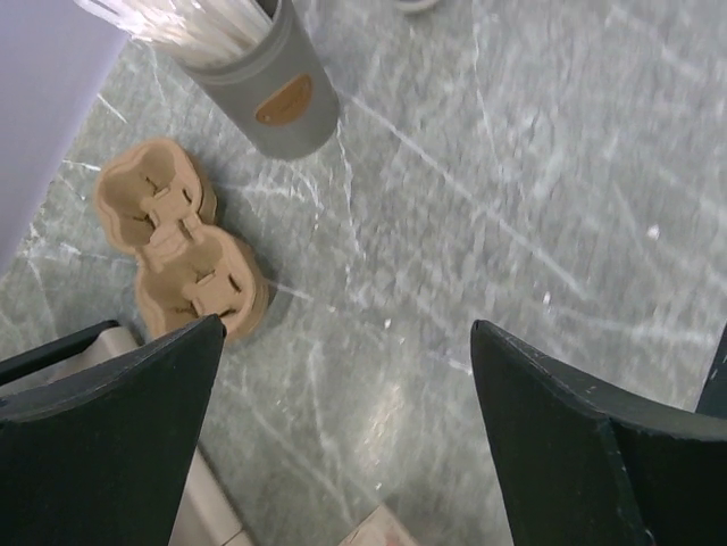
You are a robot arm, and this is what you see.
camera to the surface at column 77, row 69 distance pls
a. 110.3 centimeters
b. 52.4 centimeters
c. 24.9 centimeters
b.
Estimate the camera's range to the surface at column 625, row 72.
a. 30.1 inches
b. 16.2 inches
b.
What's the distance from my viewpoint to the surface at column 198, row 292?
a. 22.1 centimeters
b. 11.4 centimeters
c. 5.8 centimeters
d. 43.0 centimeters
d.
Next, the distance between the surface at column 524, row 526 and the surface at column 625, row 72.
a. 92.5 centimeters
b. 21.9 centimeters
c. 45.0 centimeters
c.
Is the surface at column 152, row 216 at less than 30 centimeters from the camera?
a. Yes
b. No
b.
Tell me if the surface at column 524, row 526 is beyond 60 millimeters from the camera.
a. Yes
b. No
a.
